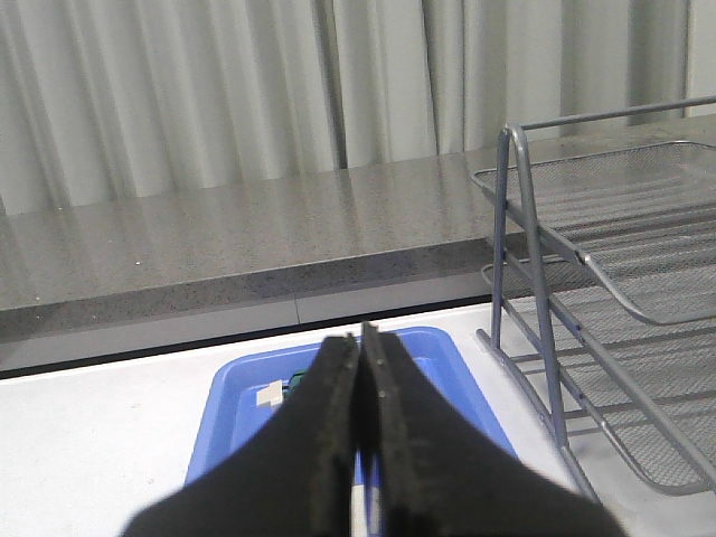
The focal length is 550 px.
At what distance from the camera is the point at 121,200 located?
1290 mm

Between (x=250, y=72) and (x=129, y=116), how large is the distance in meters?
0.29

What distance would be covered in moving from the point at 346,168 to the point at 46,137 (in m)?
0.67

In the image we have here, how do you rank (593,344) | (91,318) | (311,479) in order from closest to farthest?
(311,479) < (593,344) < (91,318)

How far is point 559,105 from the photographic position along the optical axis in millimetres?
1286

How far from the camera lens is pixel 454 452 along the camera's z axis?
0.07 m

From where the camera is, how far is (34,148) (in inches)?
48.97

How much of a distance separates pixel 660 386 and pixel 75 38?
1.26 m

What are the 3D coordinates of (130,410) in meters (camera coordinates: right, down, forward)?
(-0.253, 0.184, 0.612)

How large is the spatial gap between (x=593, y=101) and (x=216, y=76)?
0.89 metres

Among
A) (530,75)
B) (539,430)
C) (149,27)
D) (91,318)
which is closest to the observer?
(539,430)

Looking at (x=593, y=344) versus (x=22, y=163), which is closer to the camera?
(x=593, y=344)

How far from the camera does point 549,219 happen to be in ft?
1.81

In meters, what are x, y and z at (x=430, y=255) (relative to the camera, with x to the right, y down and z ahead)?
(0.093, 0.016, 0.714)

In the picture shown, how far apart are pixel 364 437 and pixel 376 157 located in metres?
1.25

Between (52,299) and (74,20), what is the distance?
758 mm

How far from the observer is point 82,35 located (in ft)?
3.88

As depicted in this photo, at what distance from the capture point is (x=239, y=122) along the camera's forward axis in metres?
1.28

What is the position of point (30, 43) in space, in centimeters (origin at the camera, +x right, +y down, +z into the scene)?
(-68.1, -41.6, 114.6)

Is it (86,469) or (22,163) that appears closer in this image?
(86,469)

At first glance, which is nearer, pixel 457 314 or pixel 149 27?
pixel 457 314

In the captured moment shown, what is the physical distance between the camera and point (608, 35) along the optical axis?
1262mm

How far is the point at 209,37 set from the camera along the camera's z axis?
4.025 ft
